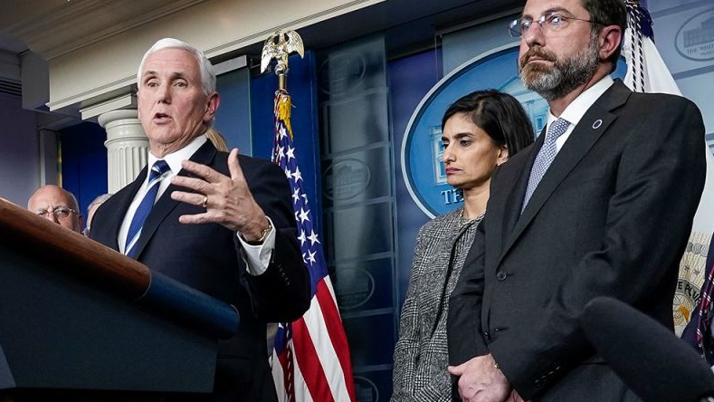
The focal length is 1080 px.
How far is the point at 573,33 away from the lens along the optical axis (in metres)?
2.23

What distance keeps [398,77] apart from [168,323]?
381 centimetres

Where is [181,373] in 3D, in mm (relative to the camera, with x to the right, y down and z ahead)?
(-278, 273, 1709)

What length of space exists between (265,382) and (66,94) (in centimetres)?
456

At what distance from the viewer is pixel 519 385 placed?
6.36ft

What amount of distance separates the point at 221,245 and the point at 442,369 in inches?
53.7

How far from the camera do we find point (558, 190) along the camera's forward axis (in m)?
2.10

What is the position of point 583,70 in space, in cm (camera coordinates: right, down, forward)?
(46, -27, 222)

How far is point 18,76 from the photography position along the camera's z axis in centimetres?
779

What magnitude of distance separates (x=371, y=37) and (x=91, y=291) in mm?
3876

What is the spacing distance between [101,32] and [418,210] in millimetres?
2204

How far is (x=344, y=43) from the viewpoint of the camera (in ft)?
17.7

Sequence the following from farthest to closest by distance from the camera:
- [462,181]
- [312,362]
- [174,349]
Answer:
[312,362], [462,181], [174,349]

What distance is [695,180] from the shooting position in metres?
2.05

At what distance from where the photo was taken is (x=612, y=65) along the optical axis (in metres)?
2.28

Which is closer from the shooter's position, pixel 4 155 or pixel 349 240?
pixel 349 240

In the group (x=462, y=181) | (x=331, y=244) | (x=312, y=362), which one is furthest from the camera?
(x=331, y=244)

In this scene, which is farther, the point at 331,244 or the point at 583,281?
the point at 331,244

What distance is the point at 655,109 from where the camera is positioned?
2.09 meters

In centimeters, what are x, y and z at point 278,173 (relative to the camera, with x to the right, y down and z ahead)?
(-16, -6, 222)

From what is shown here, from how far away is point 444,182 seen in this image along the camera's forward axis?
4.97m

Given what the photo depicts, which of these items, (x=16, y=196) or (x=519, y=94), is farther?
(x=16, y=196)

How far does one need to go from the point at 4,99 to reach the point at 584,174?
6759mm
